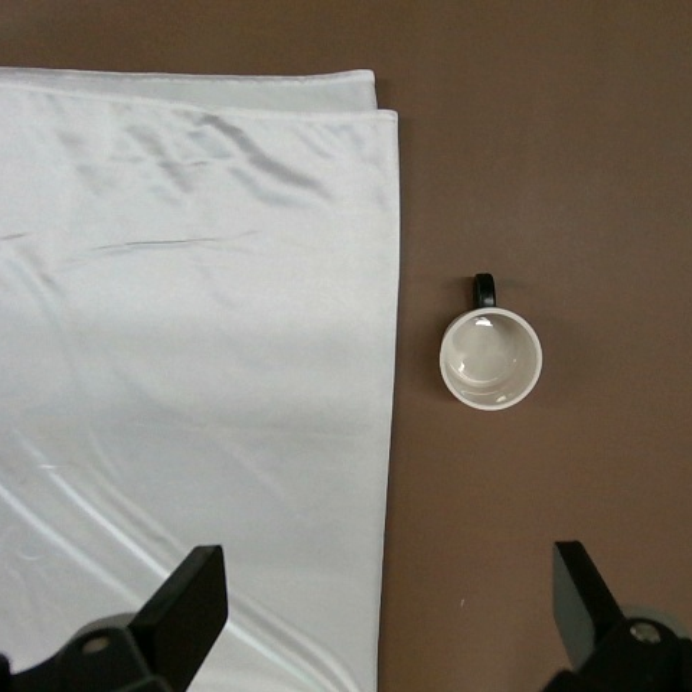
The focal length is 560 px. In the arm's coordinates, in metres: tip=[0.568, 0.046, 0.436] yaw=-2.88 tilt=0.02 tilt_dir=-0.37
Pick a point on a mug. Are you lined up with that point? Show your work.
Mug: pixel (492, 359)
Spot straight below the gripper: (420, 361)
Offset right in the picture ≈ 0.078 m
Offset up in the picture ≈ 0.002 m
Picture right, in the arm's axes = (cos(yaw), sin(yaw)) = (cos(-2.88), sin(-2.88)) = (-0.966, -0.259)
Picture up, in the arm's axes = (-sin(yaw), cos(yaw)) = (0.259, -0.966)
Move = offset right * picture right + offset up * picture up = 0.078 * (-0.966, -0.259) + 0.002 * (0.259, -0.966) = (-0.075, -0.022) m
New position = tip + move = (0.568, 0.046) + (-0.075, -0.022) = (0.493, 0.024) m
Length of the move = sqrt((-0.075)^2 + (-0.022)^2) = 0.078 m
Lined up (within 0.02 m)? 0.078 >= 0.02, so no
